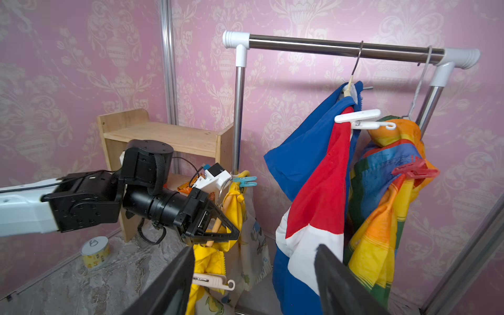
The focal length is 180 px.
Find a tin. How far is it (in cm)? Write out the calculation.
Position in the image: (95, 251)
Endpoints: (92, 238), (98, 265)
Size in pixels = sqrt((98 - 92)^2 + (265 - 238)^2) = 28 px
True size ≈ 9.3 cm
Depth = focal length * true size / size in pixels = 180 * 9.3 / 28 = 59.8 cm
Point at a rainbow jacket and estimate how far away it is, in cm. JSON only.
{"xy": [381, 218], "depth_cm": 23.5}
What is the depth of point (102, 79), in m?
0.65
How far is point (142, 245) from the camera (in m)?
0.71
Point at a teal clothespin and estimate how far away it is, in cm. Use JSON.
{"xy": [246, 180], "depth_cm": 40.6}
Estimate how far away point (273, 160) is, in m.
0.43
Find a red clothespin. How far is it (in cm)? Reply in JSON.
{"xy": [416, 170], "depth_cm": 24.9}
